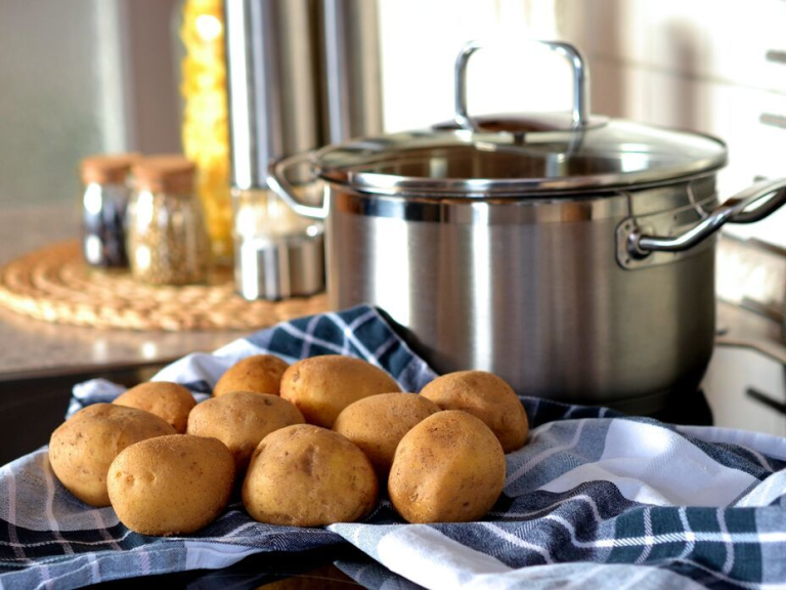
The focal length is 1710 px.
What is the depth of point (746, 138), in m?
1.268
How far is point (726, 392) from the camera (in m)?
1.082
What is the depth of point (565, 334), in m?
0.976
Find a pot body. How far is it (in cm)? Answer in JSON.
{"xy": [537, 288], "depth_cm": 97.1}
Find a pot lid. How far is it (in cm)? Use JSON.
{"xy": [521, 149], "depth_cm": 103.1}
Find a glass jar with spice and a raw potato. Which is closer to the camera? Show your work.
Glass jar with spice: at (167, 223), depth ≈ 139.2 cm
Raw potato: at (308, 478), depth ≈ 83.1 cm
Depths: 83.1 < 139.2
Closer: raw potato
